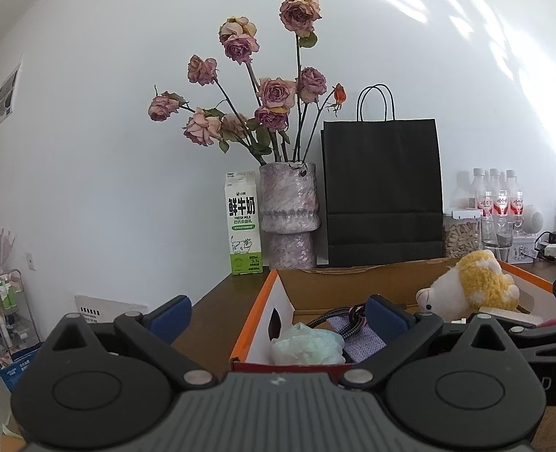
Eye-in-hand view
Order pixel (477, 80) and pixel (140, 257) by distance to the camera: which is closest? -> Pixel (477, 80).
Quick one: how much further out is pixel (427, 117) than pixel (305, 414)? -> 54.3 centimetres.
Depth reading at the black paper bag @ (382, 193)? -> 54.0 centimetres.
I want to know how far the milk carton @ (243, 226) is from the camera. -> 61.2 centimetres.
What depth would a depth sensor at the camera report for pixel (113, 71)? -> 72.2 centimetres.
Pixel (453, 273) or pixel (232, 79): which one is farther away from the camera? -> Pixel (232, 79).
